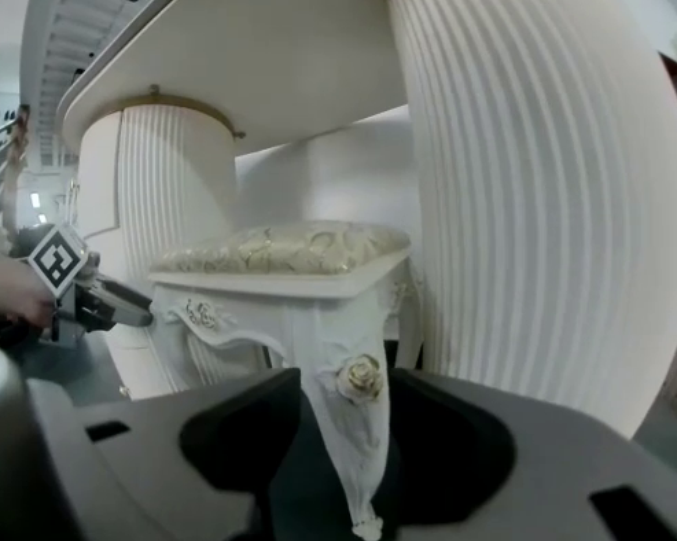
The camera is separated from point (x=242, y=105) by 0.366 m.
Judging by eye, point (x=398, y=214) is 0.553 m from the camera.
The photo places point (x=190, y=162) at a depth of 0.333 m.
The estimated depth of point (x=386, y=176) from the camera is 0.535 m.
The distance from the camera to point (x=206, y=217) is 0.385 m.
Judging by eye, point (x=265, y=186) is 0.702 m from the camera.
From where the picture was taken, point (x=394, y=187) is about 0.534 m away.
